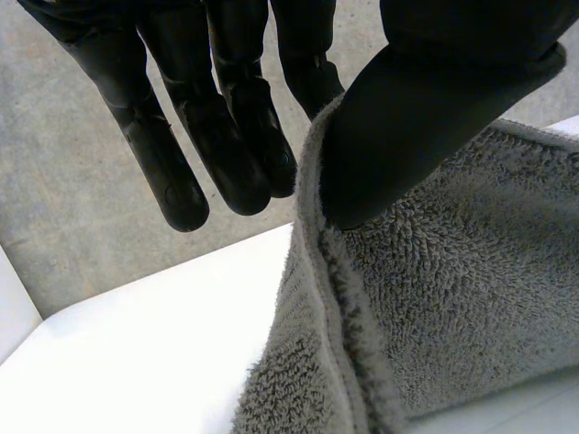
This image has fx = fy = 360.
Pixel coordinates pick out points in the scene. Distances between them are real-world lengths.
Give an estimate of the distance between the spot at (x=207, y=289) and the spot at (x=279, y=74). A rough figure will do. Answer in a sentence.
They're about 40 cm apart.

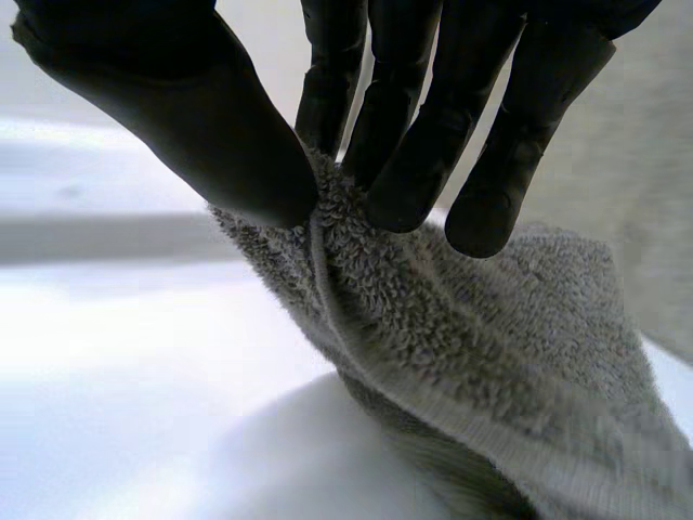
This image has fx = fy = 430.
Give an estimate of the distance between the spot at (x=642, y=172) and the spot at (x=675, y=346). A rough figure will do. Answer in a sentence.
They're about 22 cm apart.

